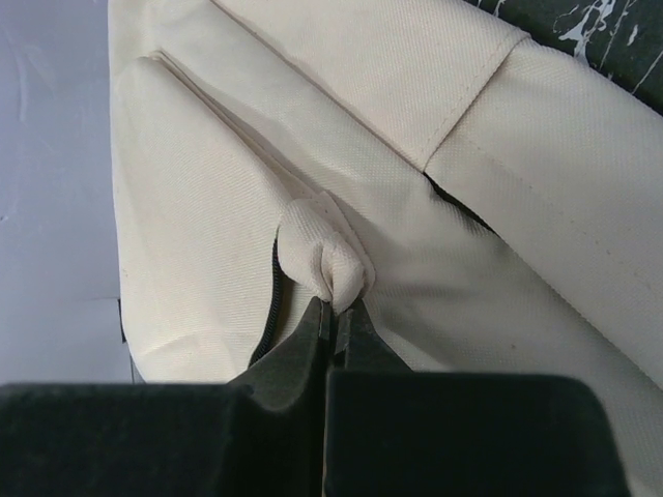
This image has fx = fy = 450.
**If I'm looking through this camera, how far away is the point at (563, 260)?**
around 14.1 cm

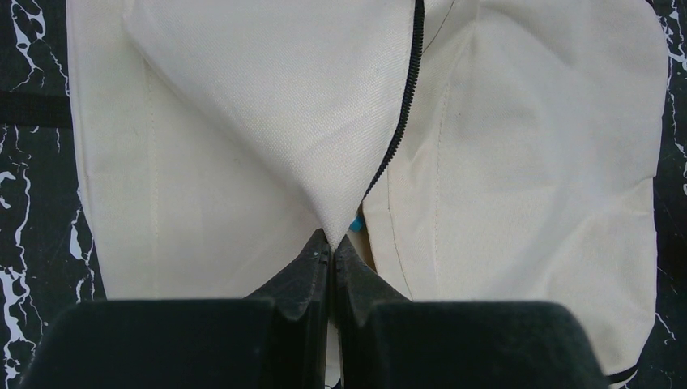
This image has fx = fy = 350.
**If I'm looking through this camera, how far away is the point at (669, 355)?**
around 29.4 cm

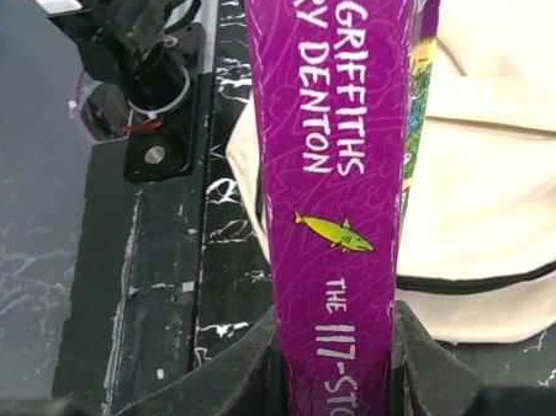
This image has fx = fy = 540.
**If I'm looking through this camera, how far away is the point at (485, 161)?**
around 37.1 cm

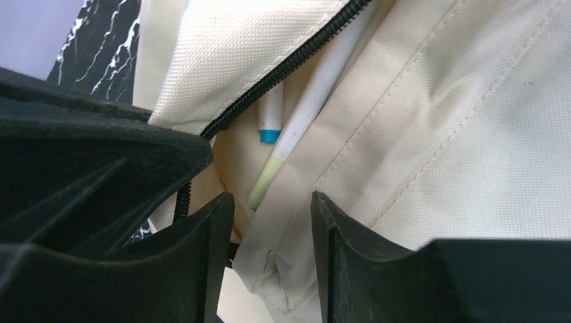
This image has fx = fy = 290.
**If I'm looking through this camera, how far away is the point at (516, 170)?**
around 11.2 cm

